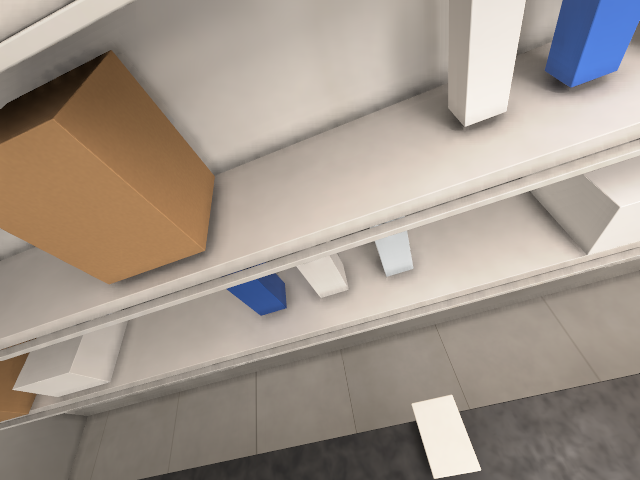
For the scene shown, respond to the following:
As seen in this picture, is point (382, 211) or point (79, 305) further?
point (79, 305)

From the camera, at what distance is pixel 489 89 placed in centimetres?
46.2

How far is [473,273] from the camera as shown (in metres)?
0.779

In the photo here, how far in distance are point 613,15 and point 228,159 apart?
2.313 feet

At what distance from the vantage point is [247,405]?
73.36 inches

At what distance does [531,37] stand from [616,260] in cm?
56.0

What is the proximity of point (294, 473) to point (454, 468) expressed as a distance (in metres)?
0.434

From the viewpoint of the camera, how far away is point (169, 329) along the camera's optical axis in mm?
1009

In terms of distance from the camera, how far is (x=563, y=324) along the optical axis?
1563 mm

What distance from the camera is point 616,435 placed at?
677 mm

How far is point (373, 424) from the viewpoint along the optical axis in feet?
5.202

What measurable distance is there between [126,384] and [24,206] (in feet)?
2.493

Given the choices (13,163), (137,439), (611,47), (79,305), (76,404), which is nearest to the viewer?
(13,163)

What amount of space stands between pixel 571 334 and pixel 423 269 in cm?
129.3

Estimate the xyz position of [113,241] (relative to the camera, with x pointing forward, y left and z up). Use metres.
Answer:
(0.494, 0.346, -0.003)

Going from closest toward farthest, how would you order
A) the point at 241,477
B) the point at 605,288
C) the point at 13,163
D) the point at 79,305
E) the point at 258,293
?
the point at 13,163
the point at 79,305
the point at 258,293
the point at 241,477
the point at 605,288

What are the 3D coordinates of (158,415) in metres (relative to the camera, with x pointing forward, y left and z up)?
(2.023, 1.109, -1.205)

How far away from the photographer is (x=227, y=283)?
55.1cm

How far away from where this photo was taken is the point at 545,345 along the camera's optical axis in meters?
1.536

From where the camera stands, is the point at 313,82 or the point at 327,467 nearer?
the point at 313,82

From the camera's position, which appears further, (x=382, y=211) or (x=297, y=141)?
(x=297, y=141)

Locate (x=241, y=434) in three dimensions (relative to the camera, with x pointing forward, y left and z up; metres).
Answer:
(1.776, 0.473, -1.173)

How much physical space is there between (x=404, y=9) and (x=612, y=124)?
383mm
